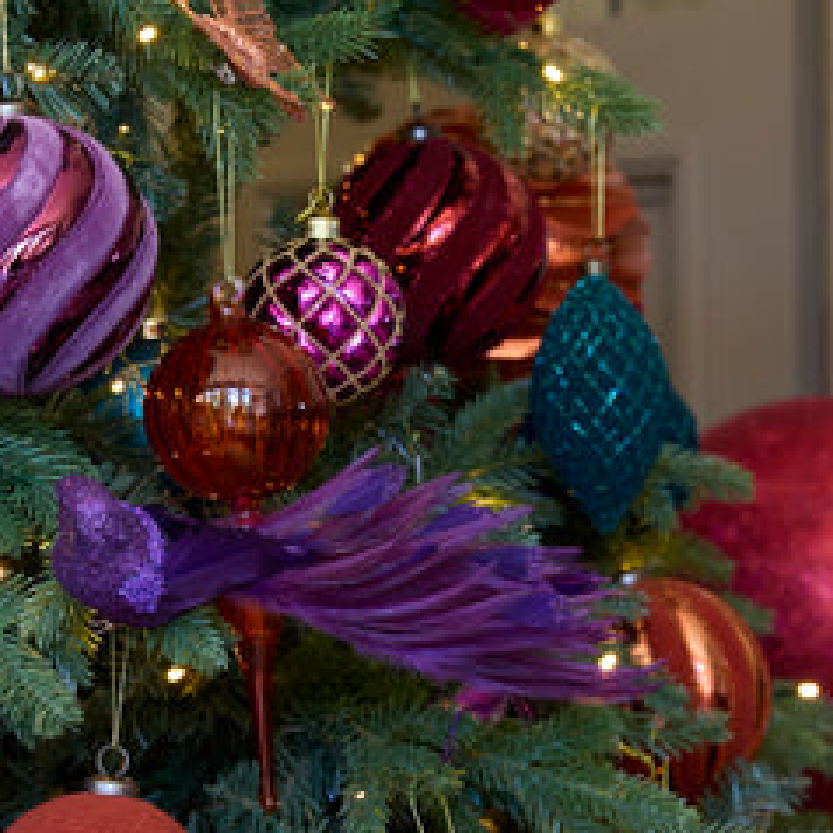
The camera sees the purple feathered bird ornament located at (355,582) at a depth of 1.4 meters.
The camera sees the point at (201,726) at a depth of 1.6 meters.
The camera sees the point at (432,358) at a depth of 1.6 meters.
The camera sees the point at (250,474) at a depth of 1.4 meters.
